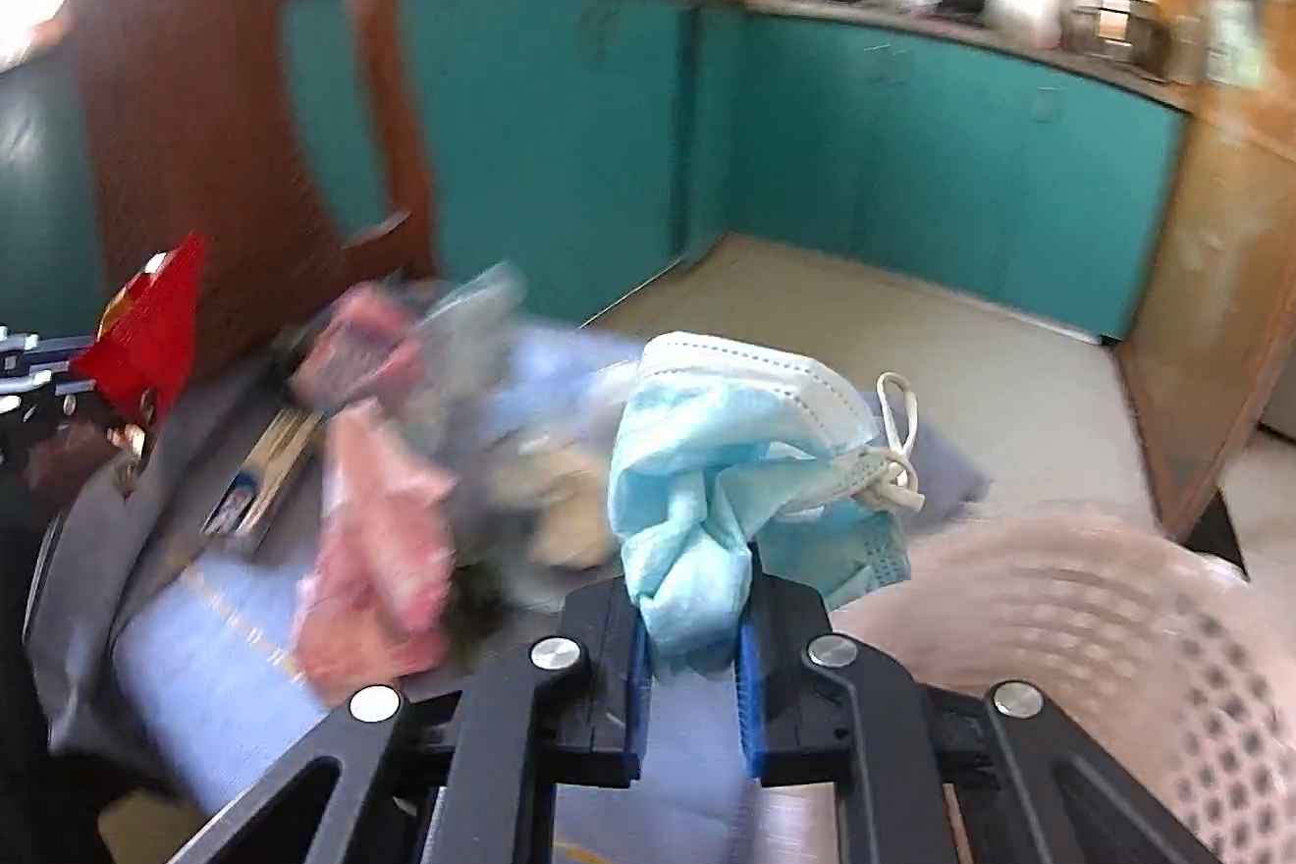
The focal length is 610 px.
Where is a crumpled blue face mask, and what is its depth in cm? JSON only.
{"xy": [708, 475], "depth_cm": 10.7}
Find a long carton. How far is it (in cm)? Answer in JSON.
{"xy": [266, 475], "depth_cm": 29.2}
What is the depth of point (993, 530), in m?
0.25
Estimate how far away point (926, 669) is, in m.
0.27
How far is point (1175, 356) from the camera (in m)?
1.06
